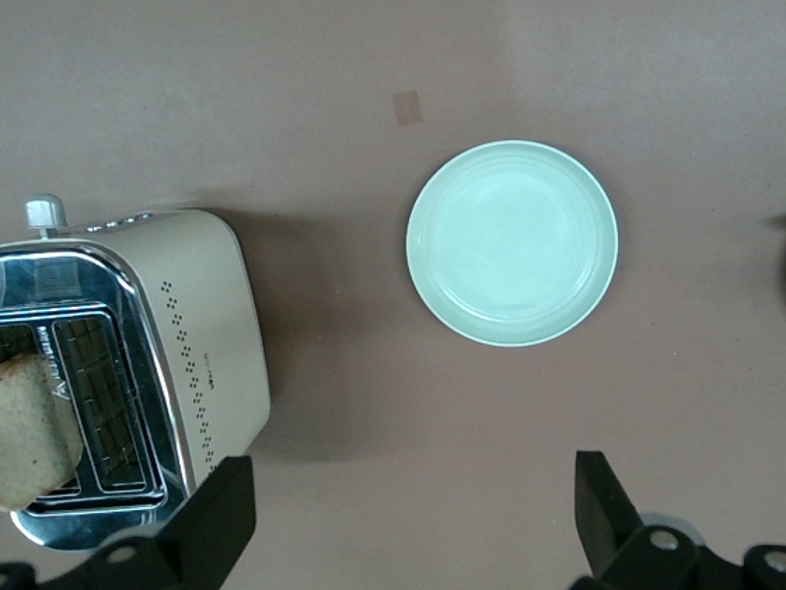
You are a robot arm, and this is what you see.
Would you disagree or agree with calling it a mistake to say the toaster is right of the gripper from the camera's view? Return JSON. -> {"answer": "agree"}
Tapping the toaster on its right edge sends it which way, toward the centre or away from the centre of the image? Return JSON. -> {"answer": "away from the centre"}
